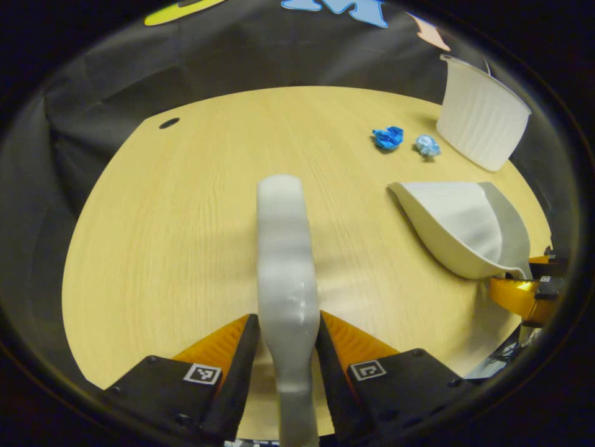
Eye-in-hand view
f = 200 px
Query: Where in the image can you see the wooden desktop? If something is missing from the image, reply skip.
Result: (181, 217)
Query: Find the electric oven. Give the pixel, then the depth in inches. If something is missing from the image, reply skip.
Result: skip
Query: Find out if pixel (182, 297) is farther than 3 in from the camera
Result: Yep
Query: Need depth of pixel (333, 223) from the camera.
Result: Roughly 8.0 in
